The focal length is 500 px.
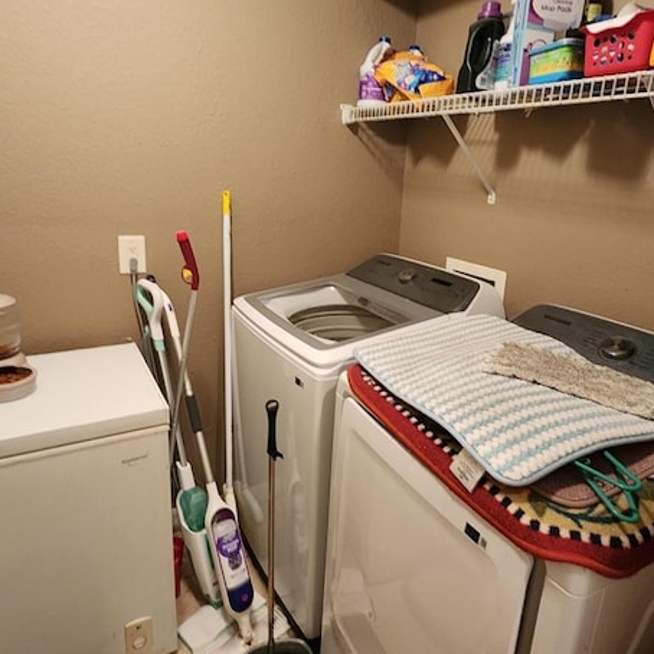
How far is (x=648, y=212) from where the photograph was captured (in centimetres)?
120

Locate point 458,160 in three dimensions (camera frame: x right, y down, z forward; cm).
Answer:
(47, -59, 172)

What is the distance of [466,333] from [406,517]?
505 mm

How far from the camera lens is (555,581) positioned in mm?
674

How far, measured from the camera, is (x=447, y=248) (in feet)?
5.96

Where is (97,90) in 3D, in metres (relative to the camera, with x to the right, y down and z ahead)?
(-0.68, -0.70, 1.43)

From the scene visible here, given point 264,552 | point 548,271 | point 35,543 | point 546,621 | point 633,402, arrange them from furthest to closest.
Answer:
point 264,552
point 548,271
point 35,543
point 633,402
point 546,621

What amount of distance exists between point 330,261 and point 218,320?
0.50 meters

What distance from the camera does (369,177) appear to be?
1.94 meters

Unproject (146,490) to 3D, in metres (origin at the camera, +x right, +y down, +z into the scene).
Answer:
(-0.47, 0.42, 1.33)

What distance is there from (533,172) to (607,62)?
0.50 metres

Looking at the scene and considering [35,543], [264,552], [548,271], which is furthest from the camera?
[264,552]

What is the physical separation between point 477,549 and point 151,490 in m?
0.89

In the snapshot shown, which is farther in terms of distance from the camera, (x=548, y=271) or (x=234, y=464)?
(x=234, y=464)

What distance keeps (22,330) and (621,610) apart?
161 cm

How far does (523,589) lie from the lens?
2.34ft

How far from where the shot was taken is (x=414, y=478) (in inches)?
35.6

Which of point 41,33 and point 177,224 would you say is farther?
point 177,224

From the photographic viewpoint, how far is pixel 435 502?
857mm

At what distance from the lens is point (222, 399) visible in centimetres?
192

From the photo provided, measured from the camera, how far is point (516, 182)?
1518 mm

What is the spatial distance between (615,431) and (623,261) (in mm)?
660
